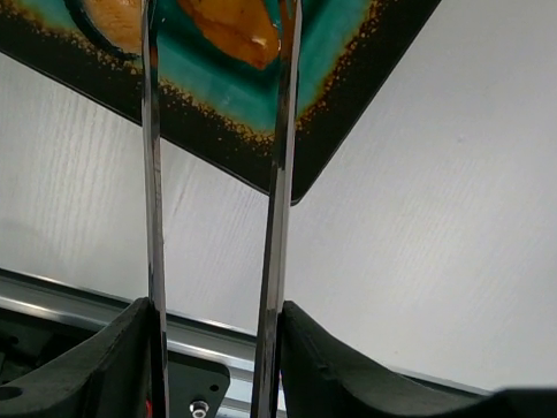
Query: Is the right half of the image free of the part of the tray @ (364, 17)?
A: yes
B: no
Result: B
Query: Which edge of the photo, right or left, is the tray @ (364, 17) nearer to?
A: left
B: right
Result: B
